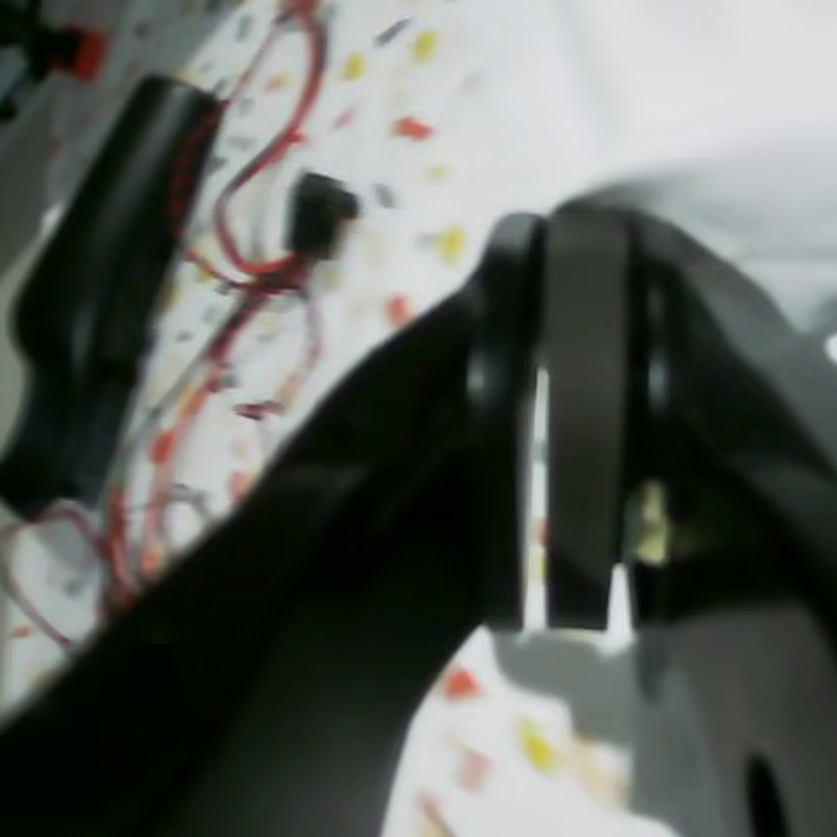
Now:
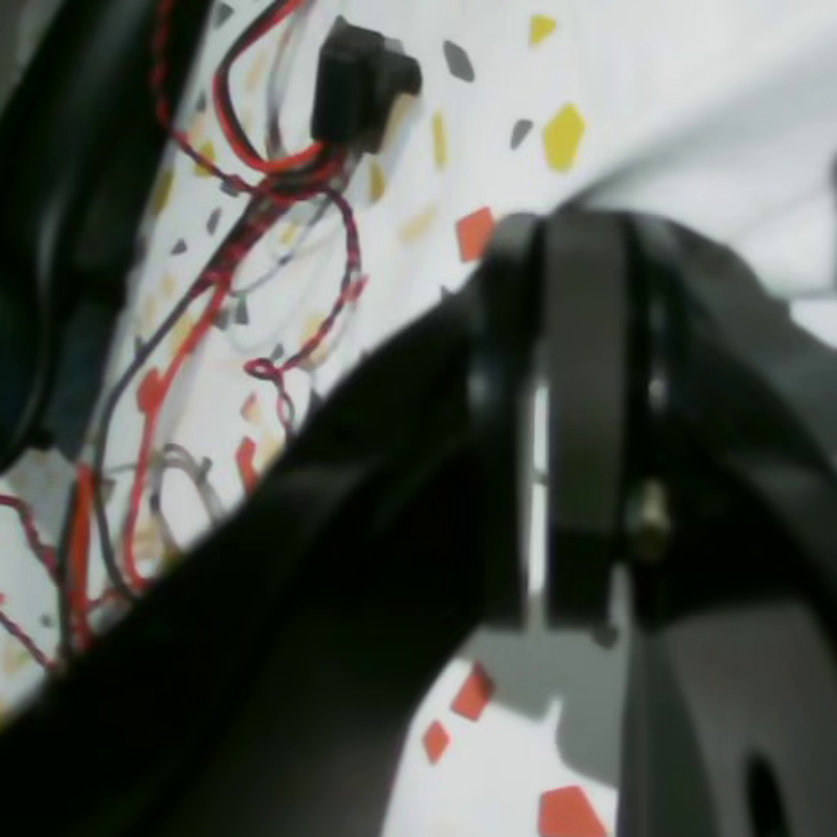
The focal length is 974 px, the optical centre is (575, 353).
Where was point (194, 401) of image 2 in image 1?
[194, 449]
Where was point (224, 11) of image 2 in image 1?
[219, 161]
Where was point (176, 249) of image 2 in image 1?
[180, 337]
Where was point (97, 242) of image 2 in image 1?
[119, 334]
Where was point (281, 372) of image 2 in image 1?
[264, 417]
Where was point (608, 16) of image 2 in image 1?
[475, 166]
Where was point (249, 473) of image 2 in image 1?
[239, 492]
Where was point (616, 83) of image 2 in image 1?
[479, 207]
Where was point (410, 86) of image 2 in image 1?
[350, 213]
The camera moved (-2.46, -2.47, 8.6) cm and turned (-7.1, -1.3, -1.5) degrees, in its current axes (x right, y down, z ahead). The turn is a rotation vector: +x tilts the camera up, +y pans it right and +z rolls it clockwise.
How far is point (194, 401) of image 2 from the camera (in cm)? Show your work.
Same point in image 1: (194, 449)
Lens distortion: small
Without the rotation = (194, 449) rotated by (7.1, 1.3, 1.5) degrees = (220, 318)
Parallax in y = 318 − 401 = -83 px
Pixels from centre = 318 − 353 = -35 px
Depth = (focal length × move down − pixels from centre × move ahead) / parallax = (974 × (-2.47) − (-35) × 8.6) / (-83) = (-2405.78 − (-301)) / (-83) = -2104.78 / (-83) = 25.4 cm
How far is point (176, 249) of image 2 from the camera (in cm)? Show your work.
Same point in image 1: (180, 337)
Lens distortion: small
Without the rotation = (180, 337) rotated by (7.1, 1.3, 1.5) degrees = (204, 206)
Parallax in y = 206 − 249 = -43 px
Pixels from centre = 206 − 353 = -147 px
Depth = (focal length × move down − pixels from centre × move ahead) / parallax = (974 × (-2.47) − (-147) × 8.6) / (-43) = (-2405.78 − (-1264.2)) / (-43) = -1141.58 / (-43) = 26.5 cm
